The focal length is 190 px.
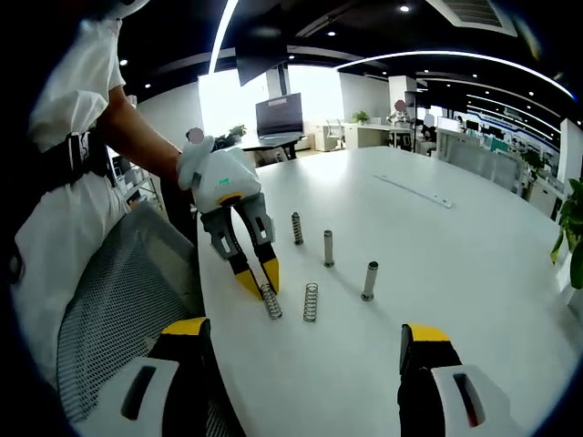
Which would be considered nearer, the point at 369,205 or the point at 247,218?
the point at 247,218

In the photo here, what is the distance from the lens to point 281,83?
83.0 cm

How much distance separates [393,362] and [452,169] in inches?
37.61

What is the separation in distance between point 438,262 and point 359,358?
206mm

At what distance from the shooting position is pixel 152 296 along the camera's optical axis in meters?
0.201

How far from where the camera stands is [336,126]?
12.936 feet

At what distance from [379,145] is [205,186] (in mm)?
4395

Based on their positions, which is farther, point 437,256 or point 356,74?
point 356,74

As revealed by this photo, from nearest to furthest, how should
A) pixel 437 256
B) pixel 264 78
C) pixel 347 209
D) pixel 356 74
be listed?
pixel 437 256 < pixel 347 209 < pixel 264 78 < pixel 356 74

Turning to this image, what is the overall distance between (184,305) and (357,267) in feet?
0.890

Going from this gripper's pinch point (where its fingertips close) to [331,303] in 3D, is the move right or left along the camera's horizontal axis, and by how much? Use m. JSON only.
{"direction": "right", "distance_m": 0.035}

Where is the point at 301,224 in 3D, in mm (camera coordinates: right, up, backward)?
(4, 17, -391)

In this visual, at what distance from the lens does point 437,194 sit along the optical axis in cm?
46.3

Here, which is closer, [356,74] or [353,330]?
[353,330]

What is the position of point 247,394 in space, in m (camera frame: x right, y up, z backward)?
(-0.053, -0.162, -0.138)

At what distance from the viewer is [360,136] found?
3.445 metres

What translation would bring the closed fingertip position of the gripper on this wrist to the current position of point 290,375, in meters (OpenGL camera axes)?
(-0.014, -0.082, -0.031)

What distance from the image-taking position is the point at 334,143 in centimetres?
424.8

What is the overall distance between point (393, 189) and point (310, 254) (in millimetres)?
357

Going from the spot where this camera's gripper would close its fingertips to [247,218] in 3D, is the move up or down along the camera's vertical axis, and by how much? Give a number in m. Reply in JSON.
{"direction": "up", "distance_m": 0.080}

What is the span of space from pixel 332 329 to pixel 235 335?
0.375 feet

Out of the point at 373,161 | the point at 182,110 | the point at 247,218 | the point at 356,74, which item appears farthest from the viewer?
the point at 356,74

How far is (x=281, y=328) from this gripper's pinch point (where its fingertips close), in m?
0.098

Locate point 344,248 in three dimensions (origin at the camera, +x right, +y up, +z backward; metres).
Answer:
(0.074, -0.027, -0.315)

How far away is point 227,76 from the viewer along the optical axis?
288.6cm

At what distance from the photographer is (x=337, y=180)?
0.591 metres

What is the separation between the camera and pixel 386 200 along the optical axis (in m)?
0.447
